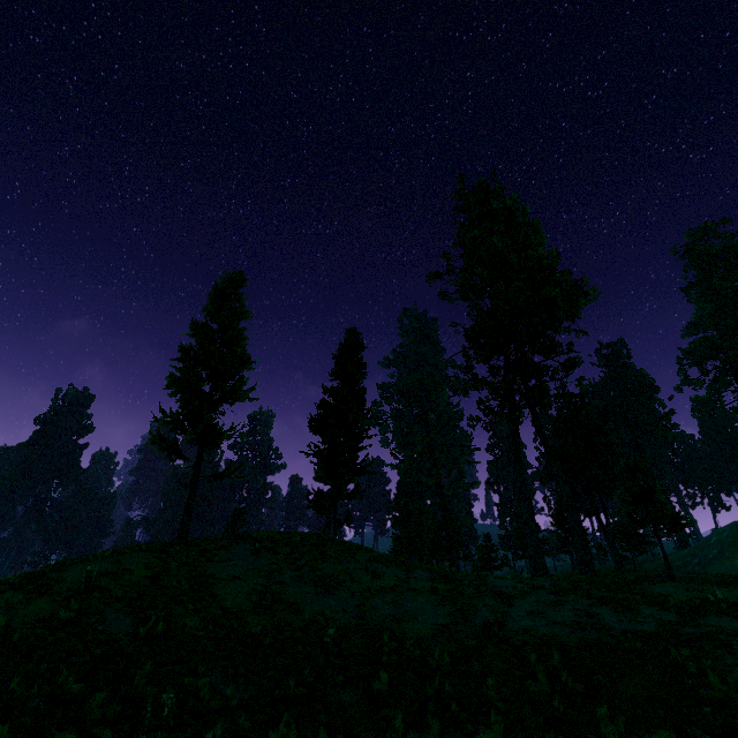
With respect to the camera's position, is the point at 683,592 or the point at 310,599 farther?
the point at 683,592

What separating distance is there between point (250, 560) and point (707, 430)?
93.2 meters

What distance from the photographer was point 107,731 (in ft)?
17.8

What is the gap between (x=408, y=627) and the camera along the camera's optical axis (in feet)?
41.5

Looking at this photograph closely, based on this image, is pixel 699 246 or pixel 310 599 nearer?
pixel 310 599

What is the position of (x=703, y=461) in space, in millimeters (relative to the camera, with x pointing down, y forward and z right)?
(18679, 74250, 67405)

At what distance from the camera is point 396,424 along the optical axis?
73.6 meters

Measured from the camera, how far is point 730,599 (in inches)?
570

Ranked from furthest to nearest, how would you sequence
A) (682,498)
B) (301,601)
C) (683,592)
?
(682,498) > (683,592) > (301,601)

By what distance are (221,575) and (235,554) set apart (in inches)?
71.3

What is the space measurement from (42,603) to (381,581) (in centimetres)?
1166

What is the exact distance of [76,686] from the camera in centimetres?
689

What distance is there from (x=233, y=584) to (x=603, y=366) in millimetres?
72518

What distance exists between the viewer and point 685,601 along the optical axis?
47.0 ft

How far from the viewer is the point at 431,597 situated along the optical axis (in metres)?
15.0

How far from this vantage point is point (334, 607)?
44.8ft

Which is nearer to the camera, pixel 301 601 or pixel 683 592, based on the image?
pixel 301 601

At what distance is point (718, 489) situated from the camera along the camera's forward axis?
233 feet

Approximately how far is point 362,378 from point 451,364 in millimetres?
49773

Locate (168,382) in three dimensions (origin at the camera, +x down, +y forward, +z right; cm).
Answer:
(69, 1914, -1038)

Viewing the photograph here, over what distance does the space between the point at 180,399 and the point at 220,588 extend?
9.34 meters

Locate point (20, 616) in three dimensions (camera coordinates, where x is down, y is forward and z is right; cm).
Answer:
(665, 991, -937)

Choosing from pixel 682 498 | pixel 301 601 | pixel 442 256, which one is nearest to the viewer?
pixel 301 601
